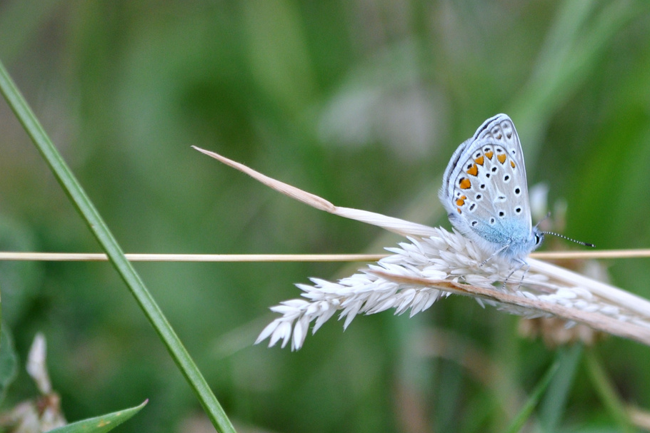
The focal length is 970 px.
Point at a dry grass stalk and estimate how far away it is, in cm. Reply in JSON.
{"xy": [550, 300], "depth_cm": 9.1}
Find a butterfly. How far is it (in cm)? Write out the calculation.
Location: (491, 191)
Edges: (479, 127), (503, 259)
Apparent size = √((503 - 479)² + (259 - 127)²) = 134 px
Physical size ≈ 1.5 cm
Distance from the camera = focal length · physical size / apparent size = 970 · 1.5 / 134 = 10.9 cm
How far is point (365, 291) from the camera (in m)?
0.08
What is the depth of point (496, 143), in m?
0.10
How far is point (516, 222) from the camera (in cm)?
10.4
